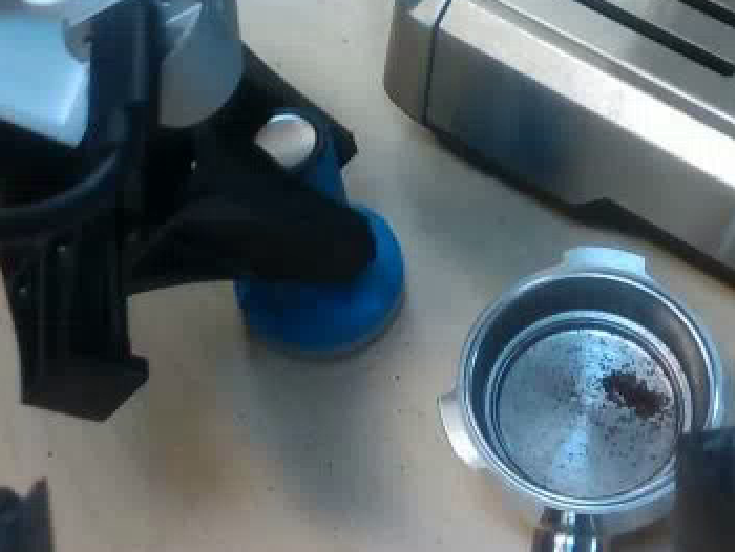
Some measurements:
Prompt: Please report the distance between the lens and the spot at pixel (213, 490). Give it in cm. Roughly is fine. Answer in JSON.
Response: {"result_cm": 36}

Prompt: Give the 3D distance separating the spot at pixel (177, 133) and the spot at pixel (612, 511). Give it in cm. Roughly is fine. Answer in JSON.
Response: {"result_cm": 13}

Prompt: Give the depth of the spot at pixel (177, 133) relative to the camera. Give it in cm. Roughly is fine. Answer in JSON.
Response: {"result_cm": 29}

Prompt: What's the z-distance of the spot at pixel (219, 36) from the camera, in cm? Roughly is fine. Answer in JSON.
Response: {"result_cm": 25}

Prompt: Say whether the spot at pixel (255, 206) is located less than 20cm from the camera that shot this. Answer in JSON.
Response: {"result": false}

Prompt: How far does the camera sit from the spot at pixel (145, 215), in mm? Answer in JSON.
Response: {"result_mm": 289}

